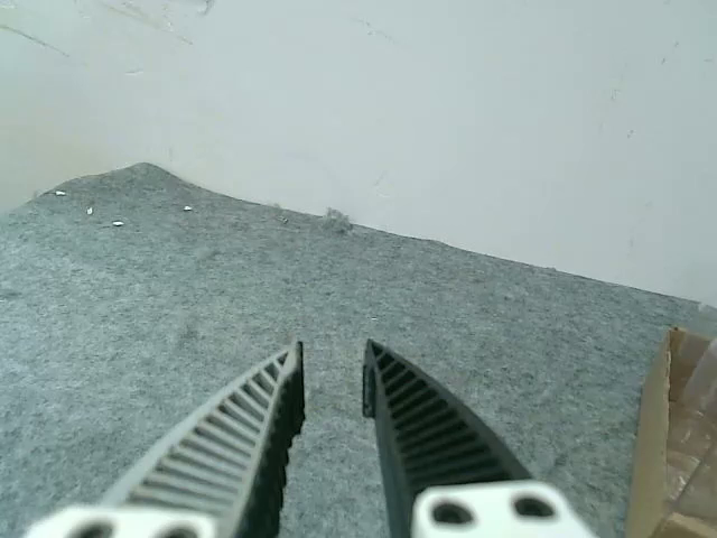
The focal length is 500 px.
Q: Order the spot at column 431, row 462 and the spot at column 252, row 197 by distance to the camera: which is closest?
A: spot at column 431, row 462
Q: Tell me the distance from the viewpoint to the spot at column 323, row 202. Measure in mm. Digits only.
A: 471
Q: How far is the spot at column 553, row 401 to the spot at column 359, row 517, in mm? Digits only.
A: 136
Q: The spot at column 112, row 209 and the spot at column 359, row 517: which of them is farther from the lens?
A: spot at column 112, row 209
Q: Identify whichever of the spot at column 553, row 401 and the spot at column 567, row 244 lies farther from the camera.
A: spot at column 567, row 244
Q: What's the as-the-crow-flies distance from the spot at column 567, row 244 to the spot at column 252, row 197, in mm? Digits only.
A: 289
